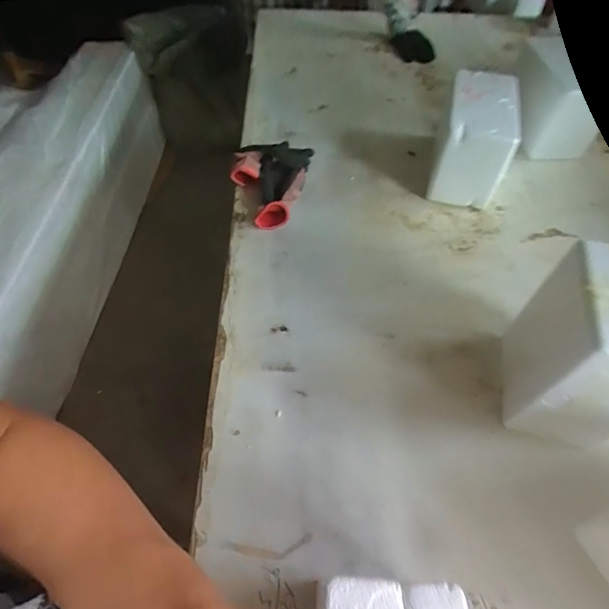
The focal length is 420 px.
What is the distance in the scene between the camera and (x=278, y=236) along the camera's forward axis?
724 millimetres

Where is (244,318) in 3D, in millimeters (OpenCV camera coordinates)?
(-91, 21, 644)

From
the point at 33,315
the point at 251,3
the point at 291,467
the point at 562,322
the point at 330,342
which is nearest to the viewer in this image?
the point at 562,322

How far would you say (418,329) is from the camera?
25.42 inches

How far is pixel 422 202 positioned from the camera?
2.628ft

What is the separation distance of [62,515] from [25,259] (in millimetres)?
1019

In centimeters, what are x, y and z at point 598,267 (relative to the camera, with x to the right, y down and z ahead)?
(30.6, -3.9, 44.0)

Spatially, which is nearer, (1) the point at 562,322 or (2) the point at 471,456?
(1) the point at 562,322

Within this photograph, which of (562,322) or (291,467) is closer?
(562,322)

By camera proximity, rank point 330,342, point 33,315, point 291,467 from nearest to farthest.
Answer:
point 291,467 → point 330,342 → point 33,315

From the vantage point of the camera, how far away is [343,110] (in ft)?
3.231

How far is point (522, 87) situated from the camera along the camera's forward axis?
0.820 metres

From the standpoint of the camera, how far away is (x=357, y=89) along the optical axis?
3.482ft

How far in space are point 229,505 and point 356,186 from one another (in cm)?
58.5

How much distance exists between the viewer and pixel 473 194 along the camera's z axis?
0.762 metres

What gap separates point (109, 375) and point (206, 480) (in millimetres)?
1105

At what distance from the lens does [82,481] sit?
0.251 m

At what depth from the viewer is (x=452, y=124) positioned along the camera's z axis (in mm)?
699

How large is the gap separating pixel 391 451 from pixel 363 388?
9.0cm

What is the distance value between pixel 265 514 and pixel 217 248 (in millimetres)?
1091

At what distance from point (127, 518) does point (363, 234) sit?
0.584 metres

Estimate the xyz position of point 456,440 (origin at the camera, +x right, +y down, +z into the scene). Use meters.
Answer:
(0.202, 0.182, 0.564)

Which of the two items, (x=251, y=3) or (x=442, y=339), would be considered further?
(x=251, y=3)
